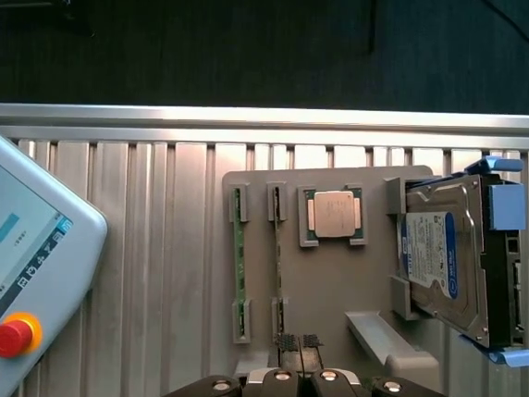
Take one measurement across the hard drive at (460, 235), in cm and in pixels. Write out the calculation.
Real size ≈ 10.3 cm
Edge pixels: (459, 332), (462, 174)
Size in pixels = √((462 − 459)² + (332 − 174)²) = 158 px
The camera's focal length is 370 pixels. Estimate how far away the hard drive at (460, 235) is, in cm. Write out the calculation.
Distance from the camera = focal length × real size / size in pixels = 370 × 10.3 / 158 = 24.1 cm
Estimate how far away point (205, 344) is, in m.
0.357
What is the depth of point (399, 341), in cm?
27.3
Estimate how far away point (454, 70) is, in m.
1.244
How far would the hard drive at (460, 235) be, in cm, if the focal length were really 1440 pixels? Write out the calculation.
Distance from the camera = focal length × real size / size in pixels = 1440 × 10.3 / 158 = 93.9 cm
